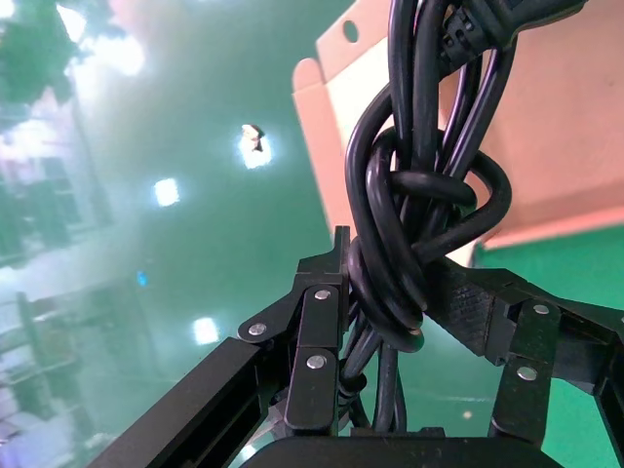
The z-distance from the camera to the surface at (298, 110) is 21.6 inches.
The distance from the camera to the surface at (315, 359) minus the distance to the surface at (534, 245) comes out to -12.4 inches.
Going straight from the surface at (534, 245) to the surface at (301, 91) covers 13.1 inches.
